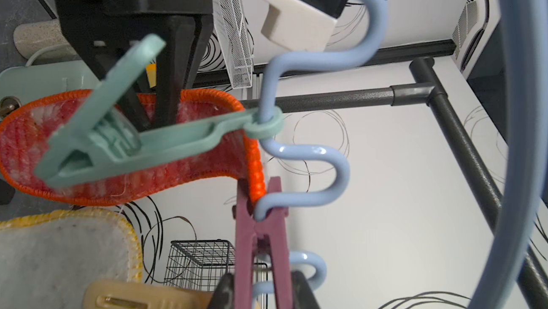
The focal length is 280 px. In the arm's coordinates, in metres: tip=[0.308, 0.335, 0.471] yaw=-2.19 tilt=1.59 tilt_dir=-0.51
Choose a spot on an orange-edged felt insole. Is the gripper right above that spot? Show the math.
Orange-edged felt insole: pixel (27, 127)
Going straight down, the gripper lands at: (194, 286)
Error right in the picture ≈ -0.031 m
Error up in the picture ≈ 0.103 m
Picture right, in the arm's axes = (cos(yaw), sin(yaw)) = (cos(-2.19), sin(-2.19)) = (-0.580, -0.814)
Picture up, in the arm's axes = (-sin(yaw), cos(yaw)) = (0.814, -0.580)
Move = error right * picture right + error up * picture up = -0.031 * (-0.580, -0.814) + 0.103 * (0.814, -0.580) = (0.102, -0.035) m
Target = tip + move = (0.308, 0.335) + (0.102, -0.035) = (0.410, 0.300) m
Length of the move = sqrt(0.102^2 + (-0.035)^2) = 0.108 m
Lined up (within 0.02 m)? 0.108 >= 0.02, so no
